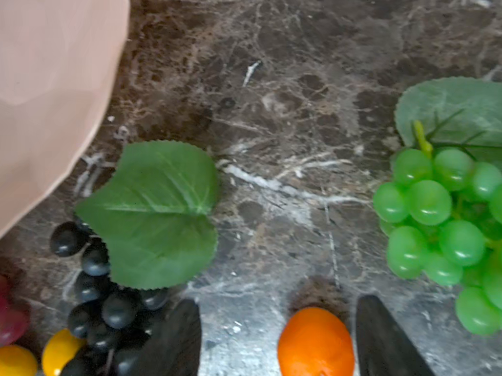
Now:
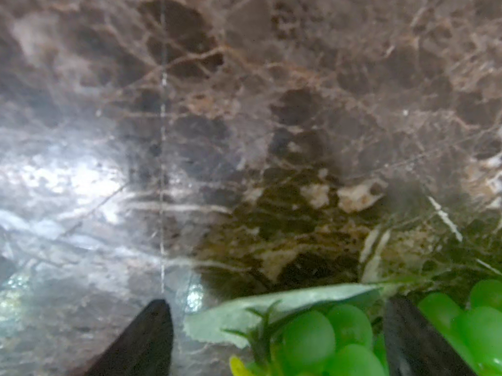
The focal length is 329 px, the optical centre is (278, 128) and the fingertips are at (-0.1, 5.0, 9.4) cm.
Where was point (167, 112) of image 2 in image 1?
[312, 116]
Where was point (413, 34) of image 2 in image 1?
[403, 53]
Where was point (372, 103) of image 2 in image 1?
[399, 87]
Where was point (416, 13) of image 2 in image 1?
[400, 45]
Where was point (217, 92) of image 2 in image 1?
[329, 102]
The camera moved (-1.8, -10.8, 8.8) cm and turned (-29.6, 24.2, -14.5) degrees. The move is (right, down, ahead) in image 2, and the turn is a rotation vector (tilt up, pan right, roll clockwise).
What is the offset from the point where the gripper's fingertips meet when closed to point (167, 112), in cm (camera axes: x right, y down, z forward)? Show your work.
Same point in image 1: (312, 116)
Lens distortion: small
Corrected for the turn = (312, 116) rotated by (29.6, -24.2, 14.5) degrees = (189, -90)
Disparity in y = -90 - 112 = -202 px
Pixels from centre = -90 - 128 = -218 px
Depth = (focal length * move down - pixels from centre * move ahead) / disparity = (329 * (-10.8) - (-218) * 8.8) / (-202) = (-3553.2 - (-1918.4)) / (-202) = -1634.8 / (-202) = 8.1 cm
Right of the camera = (x - centre x) * depth / focal length = (167 - 278) * 8.1 / 329 = -2.7 cm
Down from the camera = (y - centre y) * depth / focal length = (112 - 128) * 8.1 / 329 = -0.4 cm
From the fingertips = (right, down, depth) - fingertips = (-2.7, -0.4, 8.1) - (-0.1, 5.0, 9.4) = (-2.6, -5.4, -1.3) cm
Is that point where the fingertips would close? no
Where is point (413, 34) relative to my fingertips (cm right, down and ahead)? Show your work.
Same point in image 1: (403, 53)
Lens distortion: small
Corrected for the turn = (403, 53) rotated by (29.6, -24.2, 14.5) degrees = (312, -127)
Disparity in y = -127 - 34 = -161 px
Pixels from centre = -127 - 128 = -255 px
Depth = (focal length * move down - pixels from centre * move ahead) / disparity = (329 * (-10.8) - (-255) * 8.8) / (-161) = (-3553.2 - (-2244)) / (-161) = -1309.2 / (-161) = 8.1 cm
Right of the camera = (x - centre x) * depth / focal length = (413 - 278) * 8.1 / 329 = 3.3 cm
Down from the camera = (y - centre y) * depth / focal length = (34 - 128) * 8.1 / 329 = -2.3 cm
From the fingertips = (right, down, depth) - fingertips = (3.3, -2.3, 8.1) - (-0.1, 5.0, 9.4) = (3.4, -7.3, -1.3) cm
Is that point where the fingertips would close? no
